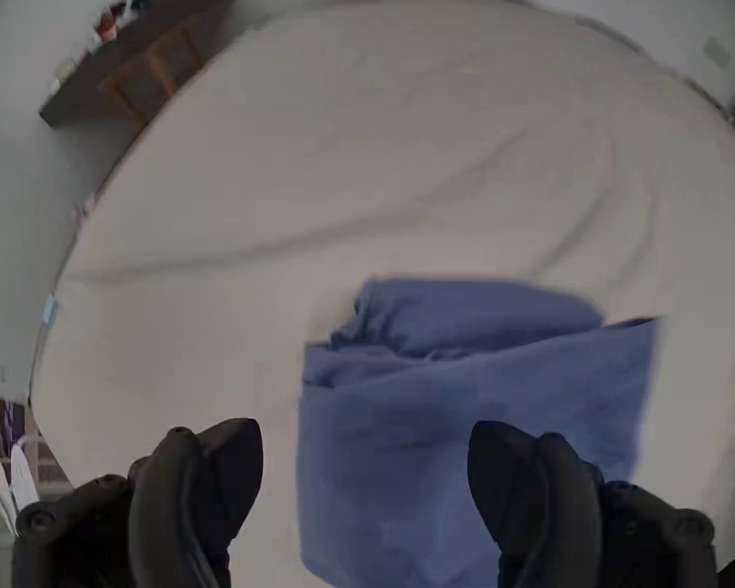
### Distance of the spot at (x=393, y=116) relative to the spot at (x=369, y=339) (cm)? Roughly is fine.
approximately 26cm

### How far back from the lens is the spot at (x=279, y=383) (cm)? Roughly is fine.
approximately 20cm

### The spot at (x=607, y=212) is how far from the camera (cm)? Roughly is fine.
approximately 22cm

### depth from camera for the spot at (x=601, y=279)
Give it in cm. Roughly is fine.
approximately 20cm

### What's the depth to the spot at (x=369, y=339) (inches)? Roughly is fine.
approximately 8in

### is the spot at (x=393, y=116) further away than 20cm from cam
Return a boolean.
true

